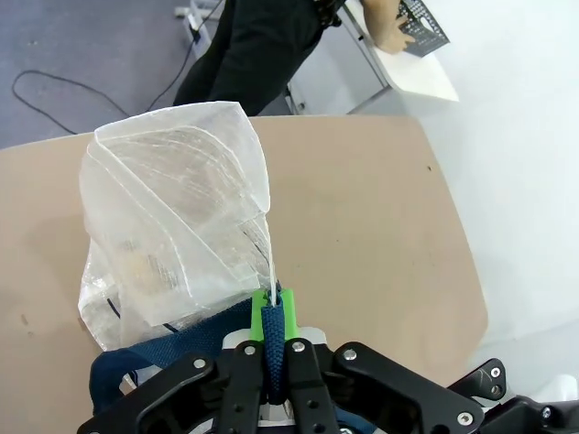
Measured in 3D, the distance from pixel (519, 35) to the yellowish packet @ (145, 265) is 153 centimetres.
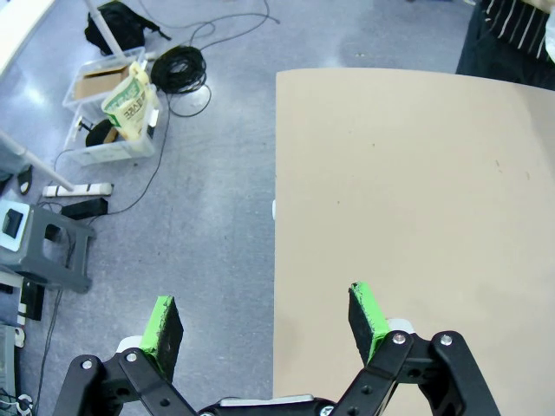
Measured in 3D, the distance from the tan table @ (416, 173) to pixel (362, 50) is 165 centimetres.
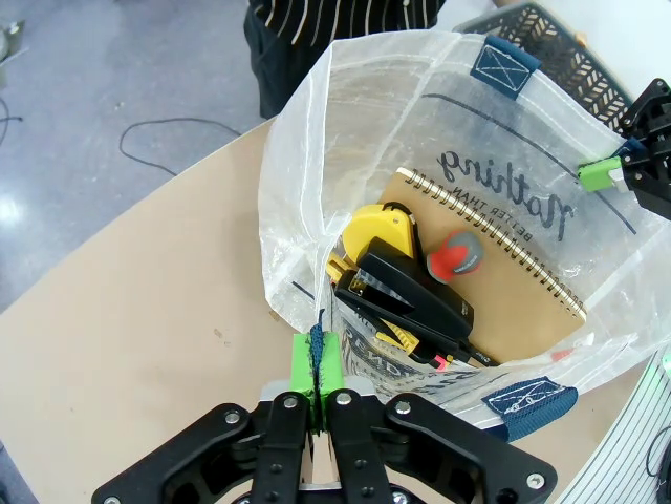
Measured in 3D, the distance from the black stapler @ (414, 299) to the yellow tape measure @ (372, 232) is 7 centimetres.
